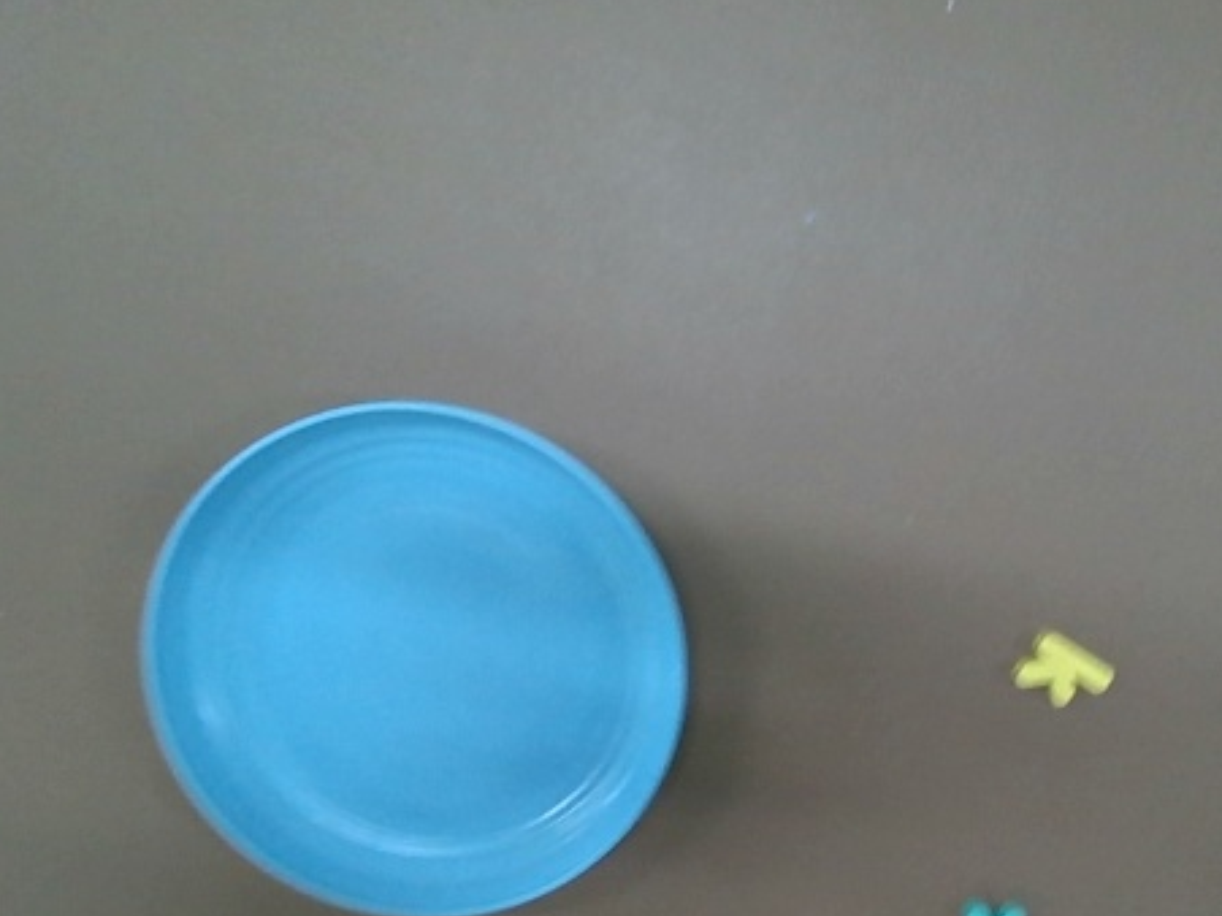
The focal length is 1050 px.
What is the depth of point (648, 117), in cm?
37.0
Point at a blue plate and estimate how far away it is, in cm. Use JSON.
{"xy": [418, 632], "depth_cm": 40.5}
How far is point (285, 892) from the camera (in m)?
0.432
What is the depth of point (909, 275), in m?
0.383
